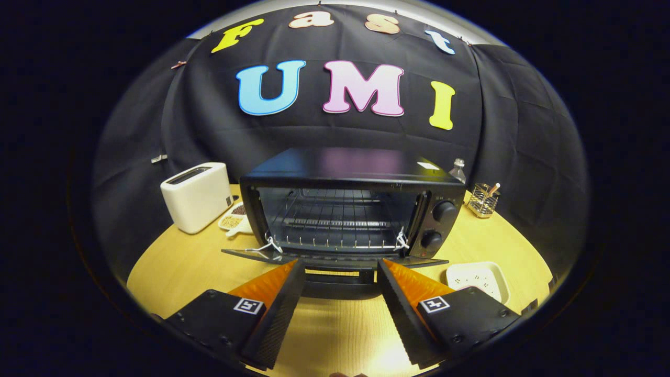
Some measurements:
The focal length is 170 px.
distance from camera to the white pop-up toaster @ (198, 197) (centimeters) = 33
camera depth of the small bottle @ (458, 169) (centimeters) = 39
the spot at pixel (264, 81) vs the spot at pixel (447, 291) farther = spot at pixel (264, 81)
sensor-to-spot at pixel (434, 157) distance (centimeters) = 76
